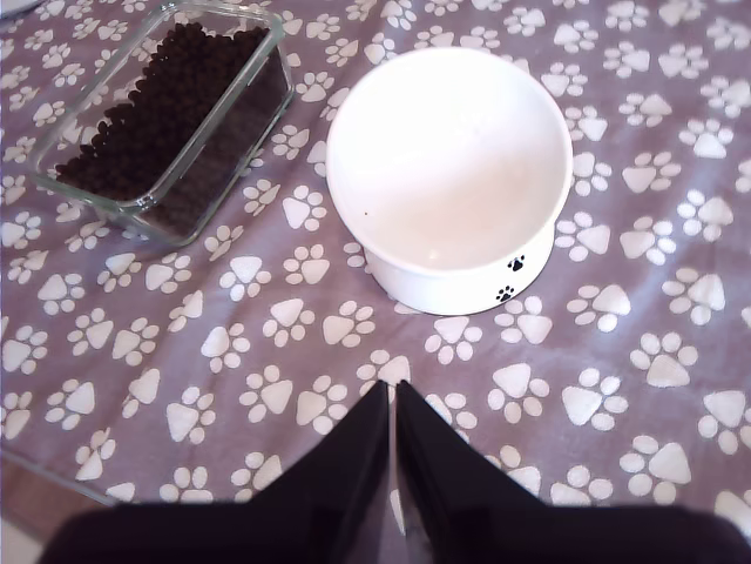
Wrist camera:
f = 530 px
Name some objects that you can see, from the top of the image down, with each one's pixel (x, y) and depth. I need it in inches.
- brown pet kibble: [181, 82], 16.2 in
- white pet bowl: [451, 168], 12.7 in
- rectangular glass container: [193, 187], 14.2 in

